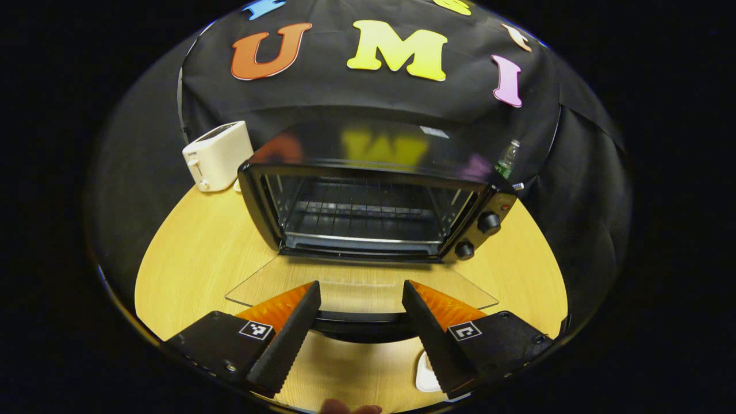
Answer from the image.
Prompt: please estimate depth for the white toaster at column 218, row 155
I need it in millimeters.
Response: Depth: 305 mm.

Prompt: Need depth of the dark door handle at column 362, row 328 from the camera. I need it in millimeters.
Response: Roughly 130 mm.

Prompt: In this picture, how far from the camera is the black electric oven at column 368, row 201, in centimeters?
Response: Close to 32.0 cm.

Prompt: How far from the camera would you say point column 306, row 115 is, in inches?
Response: I'd estimate 20.0 in.

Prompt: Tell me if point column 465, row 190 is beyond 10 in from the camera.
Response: No

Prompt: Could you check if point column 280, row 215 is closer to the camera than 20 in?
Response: Yes

